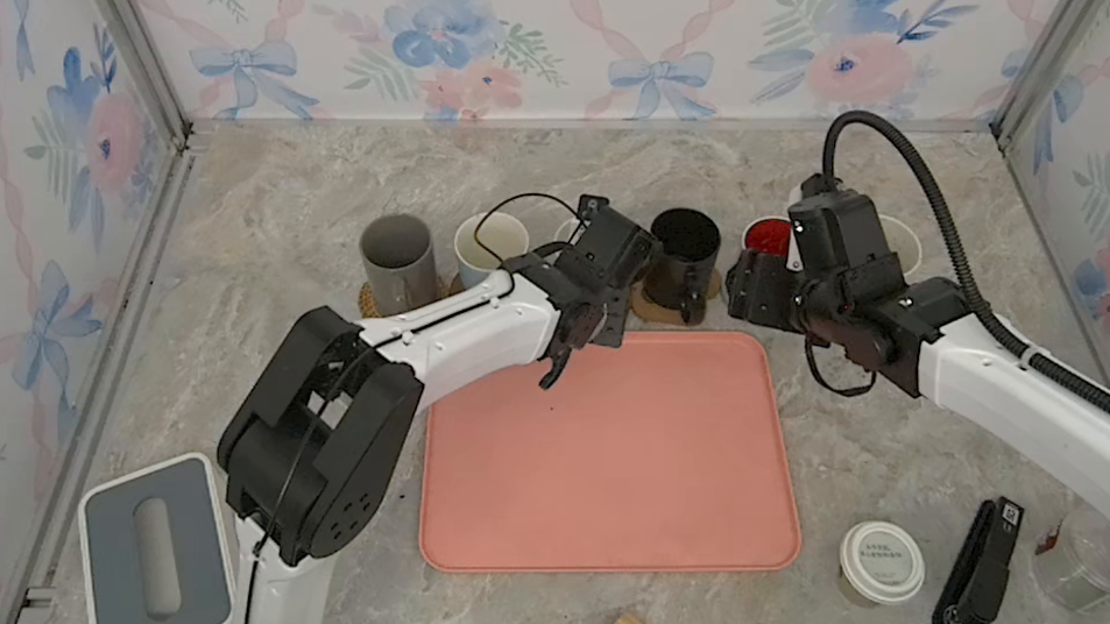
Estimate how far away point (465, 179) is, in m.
1.175
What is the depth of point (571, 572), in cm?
84.5
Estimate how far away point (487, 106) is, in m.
1.243
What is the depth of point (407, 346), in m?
0.553
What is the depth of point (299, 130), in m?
1.227
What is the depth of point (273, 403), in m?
0.533
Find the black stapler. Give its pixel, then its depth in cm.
(971, 598), 79.5 cm
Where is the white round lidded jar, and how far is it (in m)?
(882, 562), 0.792 m
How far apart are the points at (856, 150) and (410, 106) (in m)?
0.628
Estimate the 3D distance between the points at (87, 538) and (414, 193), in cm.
53.9
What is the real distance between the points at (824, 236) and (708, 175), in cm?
50.0
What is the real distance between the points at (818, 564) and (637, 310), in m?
0.332
